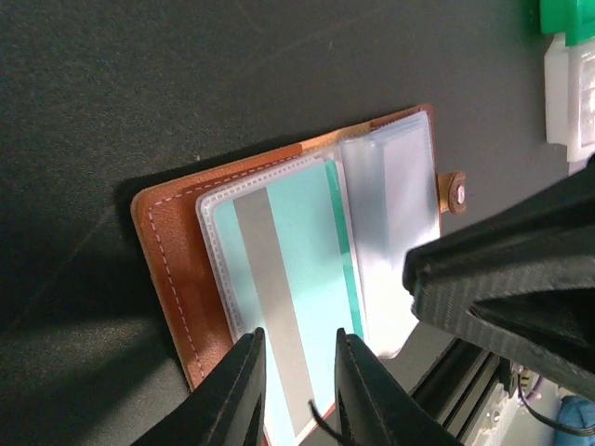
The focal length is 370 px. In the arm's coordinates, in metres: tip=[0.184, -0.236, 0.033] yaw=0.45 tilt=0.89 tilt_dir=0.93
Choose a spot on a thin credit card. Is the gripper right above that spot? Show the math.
Thin credit card: at (282, 253)
Going straight down, the gripper lands at: (252, 333)
Error right in the image ~ 0.011 m
Error up in the image ~ 0.023 m
Image right, in the arm's axes = (cos(yaw), sin(yaw)) = (cos(0.45), sin(0.45)) = (0.900, 0.435)
Image up, in the arm's axes = (-sin(yaw), cos(yaw)) = (-0.435, 0.900)
Move = error right * image right + error up * image up = 0.011 * (0.900, 0.435) + 0.023 * (-0.435, 0.900) = (0.000, 0.025) m
New position = tip + move = (0.184, -0.236) + (0.000, 0.025) = (0.184, -0.211) m
Distance to move = sqrt(0.000**2 + 0.025**2) = 0.025 m
Lined up (within 0.02 m)? 0.025 >= 0.02, so no
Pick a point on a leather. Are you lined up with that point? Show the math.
Leather: at (164, 214)
Going straight down, the gripper lands at: (252, 333)
Error right in the image ~ -0.025 m
Error up in the image ~ 0.036 m
Image right, in the arm's axes = (cos(yaw), sin(yaw)) = (cos(0.45), sin(0.45)) = (0.900, 0.435)
Image up, in the arm's axes = (-sin(yaw), cos(yaw)) = (-0.435, 0.900)
Move = error right * image right + error up * image up = -0.025 * (0.900, 0.435) + 0.036 * (-0.435, 0.900) = (-0.038, 0.022) m
New position = tip + move = (0.184, -0.236) + (-0.038, 0.022) = (0.146, -0.214) m
Distance to move = sqrt((-0.038)**2 + 0.022**2) = 0.044 m
Lined up (within 0.02 m)? 0.044 >= 0.02, so no
